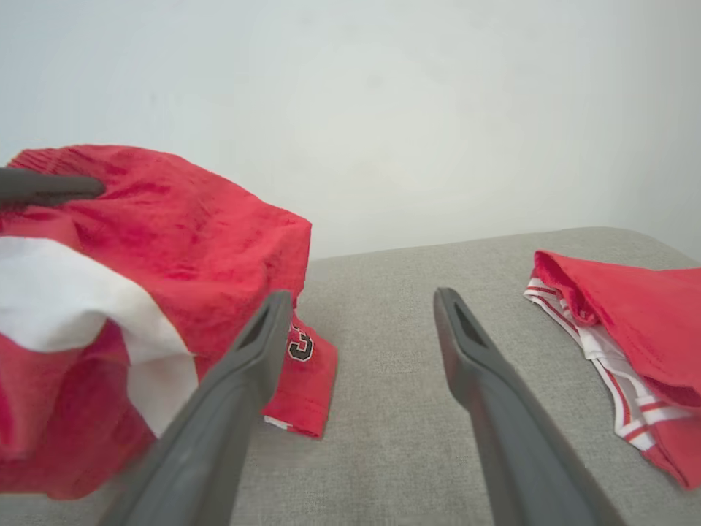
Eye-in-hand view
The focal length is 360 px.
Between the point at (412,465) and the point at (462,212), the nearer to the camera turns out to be the point at (412,465).
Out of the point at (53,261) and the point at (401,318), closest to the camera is the point at (53,261).
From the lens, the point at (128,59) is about 58cm away.
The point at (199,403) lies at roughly 7cm from the camera.
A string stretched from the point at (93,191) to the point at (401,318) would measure 24cm.
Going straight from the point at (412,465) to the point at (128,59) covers 69cm.
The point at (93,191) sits 19cm from the camera.
